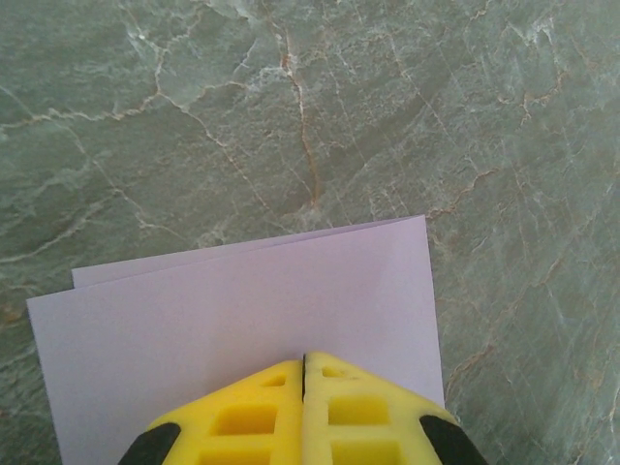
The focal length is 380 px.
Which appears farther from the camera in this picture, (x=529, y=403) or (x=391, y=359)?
(x=529, y=403)

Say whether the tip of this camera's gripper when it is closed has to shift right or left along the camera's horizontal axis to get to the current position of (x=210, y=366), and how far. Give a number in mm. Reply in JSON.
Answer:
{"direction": "left", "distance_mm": 22}

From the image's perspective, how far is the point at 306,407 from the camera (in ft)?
0.216

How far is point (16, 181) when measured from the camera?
0.065 m

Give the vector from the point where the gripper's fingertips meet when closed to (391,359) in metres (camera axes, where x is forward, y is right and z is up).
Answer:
(0.017, 0.024, -0.002)

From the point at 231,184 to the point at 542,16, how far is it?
0.522 feet

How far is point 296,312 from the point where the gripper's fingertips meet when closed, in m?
0.016

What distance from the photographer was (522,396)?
15.0cm

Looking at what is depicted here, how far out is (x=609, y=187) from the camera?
0.639ft

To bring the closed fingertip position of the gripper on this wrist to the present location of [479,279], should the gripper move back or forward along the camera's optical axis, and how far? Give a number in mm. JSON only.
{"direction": "forward", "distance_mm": 41}

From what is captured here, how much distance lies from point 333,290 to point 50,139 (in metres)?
0.070

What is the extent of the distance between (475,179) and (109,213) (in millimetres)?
116

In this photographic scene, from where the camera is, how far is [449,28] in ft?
0.415

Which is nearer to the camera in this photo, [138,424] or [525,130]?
[138,424]

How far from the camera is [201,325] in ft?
0.267

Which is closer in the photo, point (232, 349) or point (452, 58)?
point (232, 349)

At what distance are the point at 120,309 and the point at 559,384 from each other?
18.1 cm

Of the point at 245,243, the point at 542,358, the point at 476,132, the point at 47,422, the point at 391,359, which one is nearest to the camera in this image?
the point at 47,422

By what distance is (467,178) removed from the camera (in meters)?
0.131

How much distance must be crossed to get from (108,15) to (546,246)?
0.563 feet

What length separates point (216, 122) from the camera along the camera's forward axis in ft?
0.274

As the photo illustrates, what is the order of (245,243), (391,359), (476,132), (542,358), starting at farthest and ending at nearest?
(542,358)
(476,132)
(391,359)
(245,243)

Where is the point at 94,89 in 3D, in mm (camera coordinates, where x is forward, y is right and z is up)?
(71, -40, 27)

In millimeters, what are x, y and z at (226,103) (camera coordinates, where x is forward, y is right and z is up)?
(85, -18, 29)

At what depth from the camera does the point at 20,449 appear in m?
0.065

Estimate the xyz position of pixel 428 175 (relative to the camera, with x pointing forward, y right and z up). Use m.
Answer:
(0.120, 0.039, 0.018)

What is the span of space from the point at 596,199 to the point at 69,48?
0.221m
